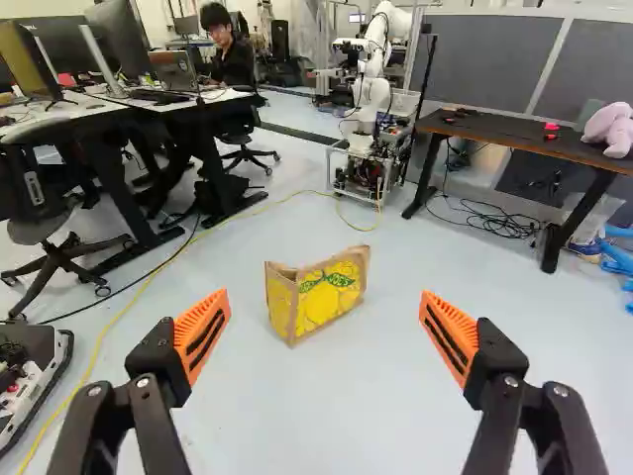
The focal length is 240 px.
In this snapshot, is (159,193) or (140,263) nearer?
(140,263)

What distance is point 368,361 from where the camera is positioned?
94.7 cm

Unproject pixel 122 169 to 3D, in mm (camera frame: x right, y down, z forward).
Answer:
(-973, -339, 1226)

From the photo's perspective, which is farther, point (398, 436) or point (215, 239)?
point (215, 239)

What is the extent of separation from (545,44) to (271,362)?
2.19 metres

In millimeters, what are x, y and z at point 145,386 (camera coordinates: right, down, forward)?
(-75, 65, 102)

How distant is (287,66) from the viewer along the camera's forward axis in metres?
6.48

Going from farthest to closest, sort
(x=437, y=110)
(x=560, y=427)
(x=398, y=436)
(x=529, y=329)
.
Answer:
(x=437, y=110) > (x=529, y=329) > (x=398, y=436) > (x=560, y=427)

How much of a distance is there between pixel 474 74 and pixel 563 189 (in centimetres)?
94.3

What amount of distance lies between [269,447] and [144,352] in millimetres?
882

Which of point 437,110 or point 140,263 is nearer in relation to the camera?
point 140,263

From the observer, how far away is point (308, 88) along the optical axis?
232.55 inches

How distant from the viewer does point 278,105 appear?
465.3 cm

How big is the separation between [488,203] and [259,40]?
6785 mm

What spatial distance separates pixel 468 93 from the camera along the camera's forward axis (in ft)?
5.18

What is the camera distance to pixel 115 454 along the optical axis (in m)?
0.10

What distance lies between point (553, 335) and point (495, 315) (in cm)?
23.9

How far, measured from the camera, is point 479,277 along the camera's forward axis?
127.0 cm

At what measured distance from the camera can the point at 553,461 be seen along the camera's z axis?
0.08 m

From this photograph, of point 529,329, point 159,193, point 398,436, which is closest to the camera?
point 398,436

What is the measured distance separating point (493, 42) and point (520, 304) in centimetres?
153.2

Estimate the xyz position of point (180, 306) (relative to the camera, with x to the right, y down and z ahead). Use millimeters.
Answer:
(-667, 340, 1175)

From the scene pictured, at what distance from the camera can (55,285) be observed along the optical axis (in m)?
1.28
